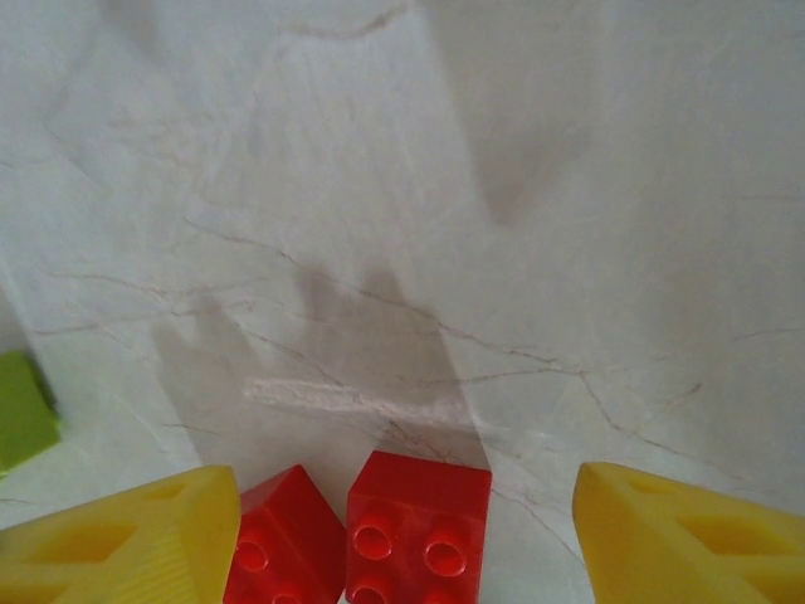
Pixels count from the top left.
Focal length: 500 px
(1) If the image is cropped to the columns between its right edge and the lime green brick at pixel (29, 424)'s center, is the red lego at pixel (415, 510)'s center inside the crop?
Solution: yes
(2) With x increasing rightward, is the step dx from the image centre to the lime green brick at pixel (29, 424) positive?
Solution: no
